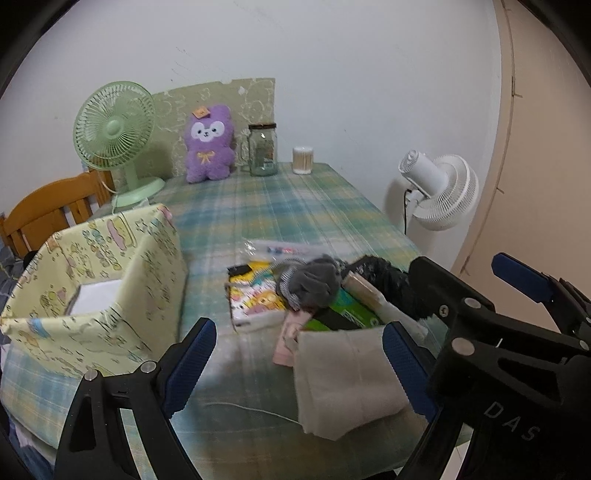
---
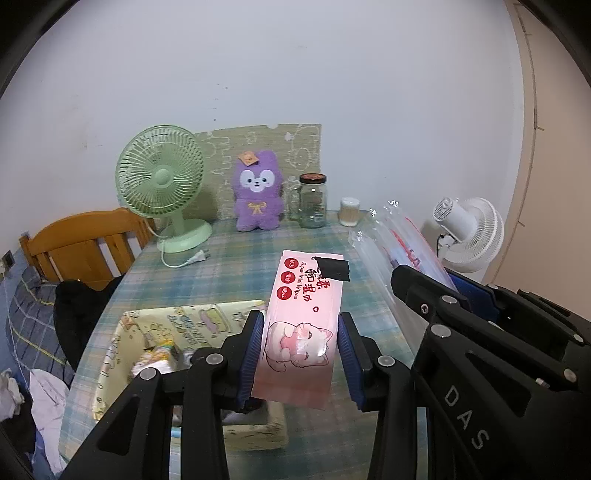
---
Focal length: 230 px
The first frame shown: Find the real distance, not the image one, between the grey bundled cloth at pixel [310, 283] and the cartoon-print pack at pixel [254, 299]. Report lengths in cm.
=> 5.9
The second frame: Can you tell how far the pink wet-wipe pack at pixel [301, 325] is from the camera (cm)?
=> 11.6
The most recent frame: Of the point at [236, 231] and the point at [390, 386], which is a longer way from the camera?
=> point at [236, 231]
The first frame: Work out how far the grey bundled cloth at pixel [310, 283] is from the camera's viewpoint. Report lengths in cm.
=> 18.5
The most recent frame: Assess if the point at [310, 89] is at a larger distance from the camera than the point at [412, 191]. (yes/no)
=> no
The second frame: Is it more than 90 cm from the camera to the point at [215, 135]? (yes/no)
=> no
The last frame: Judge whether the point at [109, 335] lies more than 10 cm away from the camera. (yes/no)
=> yes
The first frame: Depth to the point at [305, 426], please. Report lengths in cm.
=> 11.5
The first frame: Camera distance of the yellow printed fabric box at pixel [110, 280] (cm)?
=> 22.4
